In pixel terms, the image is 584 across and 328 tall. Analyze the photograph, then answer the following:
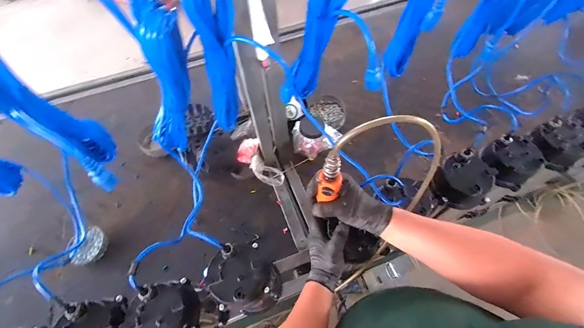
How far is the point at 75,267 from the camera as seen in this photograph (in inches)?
30.21

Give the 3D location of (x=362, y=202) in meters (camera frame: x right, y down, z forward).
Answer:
(0.122, 0.066, 0.461)

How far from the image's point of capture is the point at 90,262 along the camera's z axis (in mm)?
763

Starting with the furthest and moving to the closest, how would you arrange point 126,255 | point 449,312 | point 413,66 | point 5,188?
point 413,66 → point 126,255 → point 5,188 → point 449,312

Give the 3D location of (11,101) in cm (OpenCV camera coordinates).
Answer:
(-40.4, -9.0, 38.6)

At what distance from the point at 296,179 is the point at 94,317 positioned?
590 mm

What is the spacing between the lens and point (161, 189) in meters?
0.971

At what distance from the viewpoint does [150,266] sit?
742 mm

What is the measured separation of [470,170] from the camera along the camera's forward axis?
61.7cm

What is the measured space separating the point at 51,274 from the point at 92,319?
0.361 meters

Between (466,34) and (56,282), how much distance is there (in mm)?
1292

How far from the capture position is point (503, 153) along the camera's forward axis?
62.5cm

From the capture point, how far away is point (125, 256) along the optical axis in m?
0.853

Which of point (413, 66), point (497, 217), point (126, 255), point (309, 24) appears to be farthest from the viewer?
point (497, 217)

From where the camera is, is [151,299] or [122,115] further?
[122,115]

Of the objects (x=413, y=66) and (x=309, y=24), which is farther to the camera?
(x=413, y=66)

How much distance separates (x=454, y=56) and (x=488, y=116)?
318mm

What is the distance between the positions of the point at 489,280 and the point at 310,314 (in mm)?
286

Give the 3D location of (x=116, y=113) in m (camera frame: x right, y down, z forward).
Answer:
(-0.934, -0.267, 1.424)

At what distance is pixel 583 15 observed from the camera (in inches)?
31.91

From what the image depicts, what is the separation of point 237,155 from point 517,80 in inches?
45.66

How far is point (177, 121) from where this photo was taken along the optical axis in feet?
1.855

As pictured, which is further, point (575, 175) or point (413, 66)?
point (575, 175)
